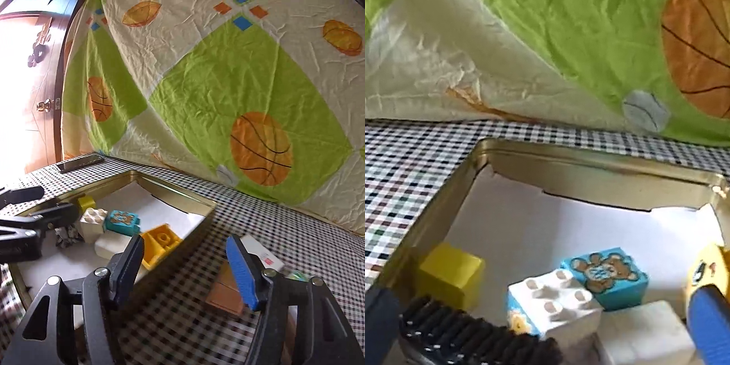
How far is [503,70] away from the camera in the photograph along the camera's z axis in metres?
0.42

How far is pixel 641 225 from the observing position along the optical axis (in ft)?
0.97

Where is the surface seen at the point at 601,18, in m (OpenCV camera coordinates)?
(0.055, -0.165, 0.369)

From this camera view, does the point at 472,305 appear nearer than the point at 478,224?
Yes

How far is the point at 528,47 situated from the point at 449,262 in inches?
10.91

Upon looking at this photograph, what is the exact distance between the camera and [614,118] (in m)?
0.45

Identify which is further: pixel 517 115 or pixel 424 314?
pixel 517 115

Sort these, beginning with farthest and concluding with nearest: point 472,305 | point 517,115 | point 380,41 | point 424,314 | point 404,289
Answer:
point 517,115 → point 380,41 → point 472,305 → point 404,289 → point 424,314

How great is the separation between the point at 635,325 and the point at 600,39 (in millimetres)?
297

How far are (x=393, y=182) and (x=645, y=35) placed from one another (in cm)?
28.4

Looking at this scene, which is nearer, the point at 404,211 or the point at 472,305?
the point at 472,305

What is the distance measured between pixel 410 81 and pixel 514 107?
4.81 inches

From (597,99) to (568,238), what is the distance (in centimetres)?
21.4

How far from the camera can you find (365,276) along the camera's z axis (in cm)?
22.2

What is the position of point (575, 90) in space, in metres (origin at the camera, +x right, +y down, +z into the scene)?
(0.032, -0.103, 0.431)

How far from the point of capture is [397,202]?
29.9cm

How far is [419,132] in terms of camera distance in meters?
0.42

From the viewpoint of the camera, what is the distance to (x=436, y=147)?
1.293 ft

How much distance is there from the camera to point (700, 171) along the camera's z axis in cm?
28.6

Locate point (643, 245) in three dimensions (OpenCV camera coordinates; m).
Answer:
(0.069, 0.045, 0.275)

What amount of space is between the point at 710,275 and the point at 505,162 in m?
0.18

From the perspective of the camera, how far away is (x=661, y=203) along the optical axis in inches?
11.99

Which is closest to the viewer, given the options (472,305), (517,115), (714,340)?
(714,340)
